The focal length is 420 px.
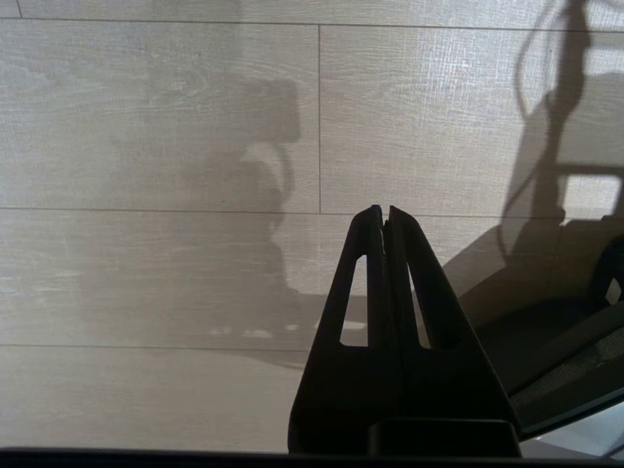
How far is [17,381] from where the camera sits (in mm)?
625

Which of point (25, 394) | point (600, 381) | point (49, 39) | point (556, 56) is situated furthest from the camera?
point (25, 394)

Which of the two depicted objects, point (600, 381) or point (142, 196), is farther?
point (142, 196)

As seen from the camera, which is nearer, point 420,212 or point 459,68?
point 459,68

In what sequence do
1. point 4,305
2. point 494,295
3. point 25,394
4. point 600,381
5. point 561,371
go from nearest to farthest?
point 600,381 → point 561,371 → point 494,295 → point 4,305 → point 25,394

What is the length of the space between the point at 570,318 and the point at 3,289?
0.703m

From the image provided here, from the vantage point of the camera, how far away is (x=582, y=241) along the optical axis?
1.554ft

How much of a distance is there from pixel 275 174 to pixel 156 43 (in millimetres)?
171

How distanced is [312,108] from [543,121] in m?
0.242

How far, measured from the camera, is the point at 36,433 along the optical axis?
0.664m

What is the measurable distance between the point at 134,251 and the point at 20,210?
0.442ft

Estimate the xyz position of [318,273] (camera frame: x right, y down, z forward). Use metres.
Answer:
(0.009, 0.048, 0.516)

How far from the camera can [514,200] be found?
46.1 centimetres

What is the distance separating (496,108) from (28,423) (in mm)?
774

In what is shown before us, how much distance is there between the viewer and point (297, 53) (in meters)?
0.420

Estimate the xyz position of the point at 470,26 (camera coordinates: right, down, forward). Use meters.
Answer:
(0.154, -0.200, 0.396)

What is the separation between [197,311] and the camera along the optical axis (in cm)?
55.2

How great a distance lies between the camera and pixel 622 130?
0.421 metres

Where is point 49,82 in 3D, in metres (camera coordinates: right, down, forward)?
(-0.267, -0.155, 0.453)

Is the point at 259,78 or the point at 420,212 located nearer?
the point at 259,78

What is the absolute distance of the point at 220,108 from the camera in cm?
44.8

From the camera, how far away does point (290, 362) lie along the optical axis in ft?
1.884

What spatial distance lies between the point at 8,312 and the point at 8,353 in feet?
0.227
